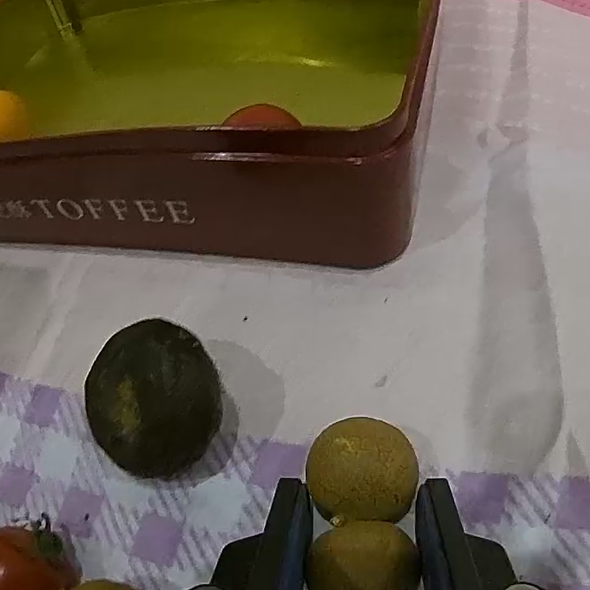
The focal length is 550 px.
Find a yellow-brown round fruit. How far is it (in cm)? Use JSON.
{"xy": [361, 465], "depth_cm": 11.3}
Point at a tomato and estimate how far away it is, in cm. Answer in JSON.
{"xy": [18, 572], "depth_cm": 10.3}
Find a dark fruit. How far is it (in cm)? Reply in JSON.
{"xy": [155, 384], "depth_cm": 11.7}
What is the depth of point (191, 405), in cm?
11.7
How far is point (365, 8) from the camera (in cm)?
23.3
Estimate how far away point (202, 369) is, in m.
0.119
